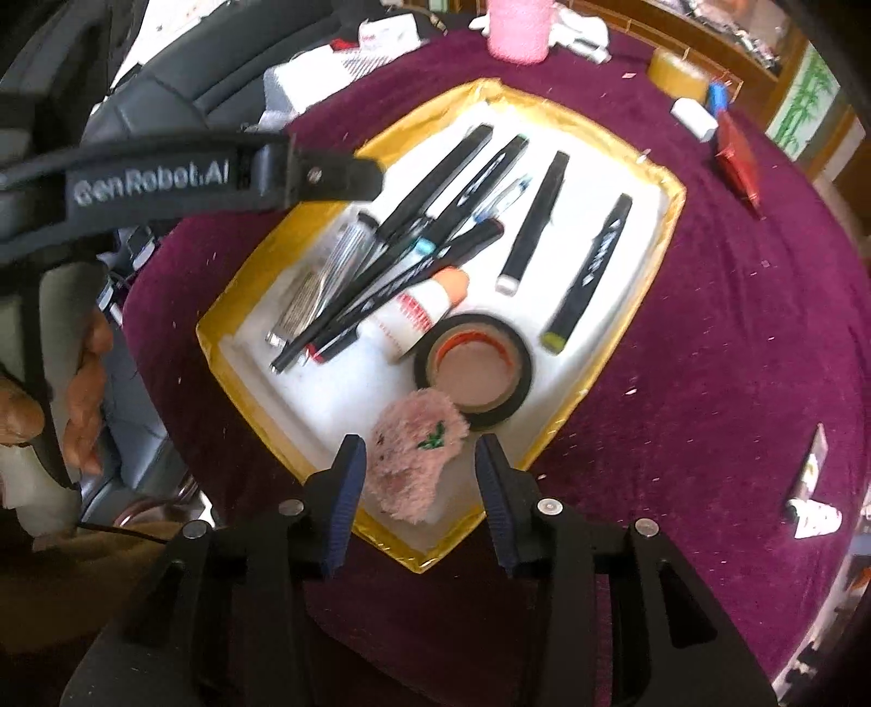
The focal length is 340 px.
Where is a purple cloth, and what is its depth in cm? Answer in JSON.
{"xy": [651, 421], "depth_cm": 16.4}
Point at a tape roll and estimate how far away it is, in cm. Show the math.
Pixel: (476, 359)
Opposite edges: (431, 329), (522, 403)
Apparent span = sqrt((522 - 431)^2 + (403 - 329)^2) = 117 px
Real span: about 5.9 cm
Distance from the camera = focal length * real span / apparent span = 340 * 5.9 / 117 = 17.1 cm
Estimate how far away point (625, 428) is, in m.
0.166
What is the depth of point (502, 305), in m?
0.186
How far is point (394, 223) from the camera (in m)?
0.205
